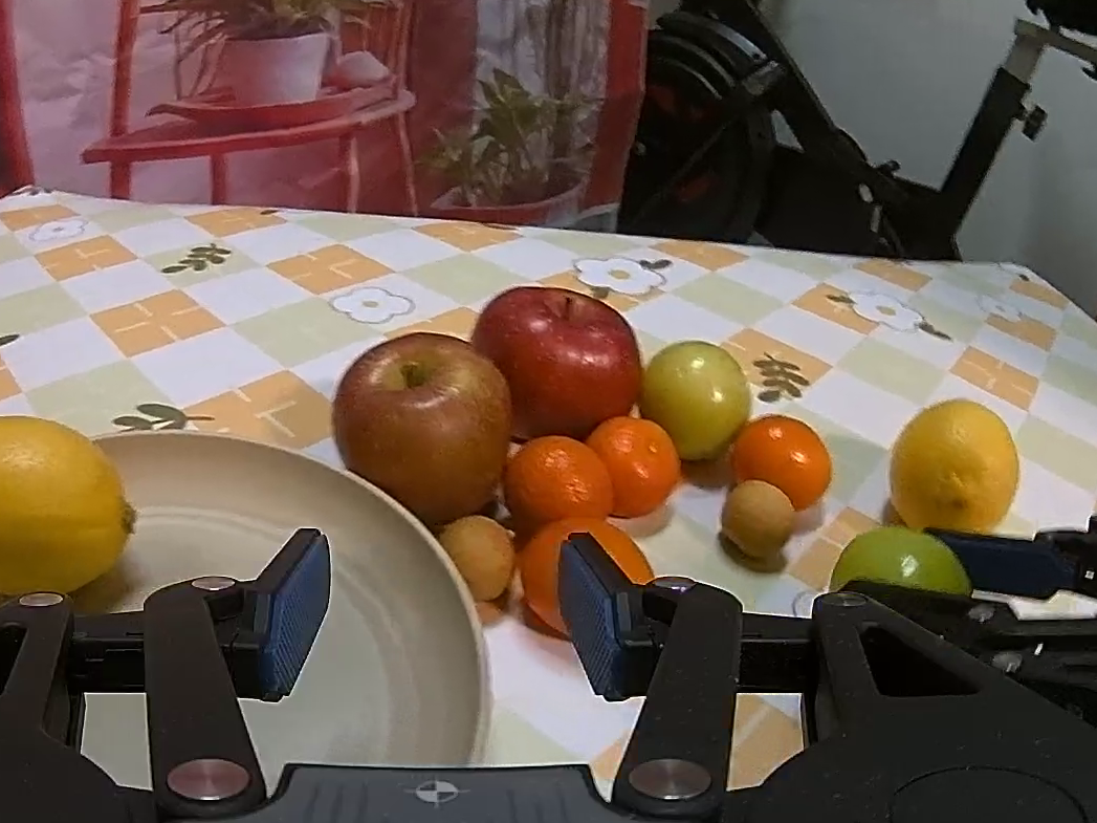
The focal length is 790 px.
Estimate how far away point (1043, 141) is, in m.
1.145
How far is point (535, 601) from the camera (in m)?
0.236
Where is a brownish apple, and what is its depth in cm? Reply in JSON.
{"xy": [421, 414], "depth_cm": 25.9}
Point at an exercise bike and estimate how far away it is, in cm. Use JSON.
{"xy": [712, 173], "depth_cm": 143.4}
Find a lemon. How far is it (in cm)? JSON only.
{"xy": [31, 509], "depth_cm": 21.1}
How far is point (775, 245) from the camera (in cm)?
145.0
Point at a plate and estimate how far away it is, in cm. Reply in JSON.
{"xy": [392, 684], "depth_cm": 21.8}
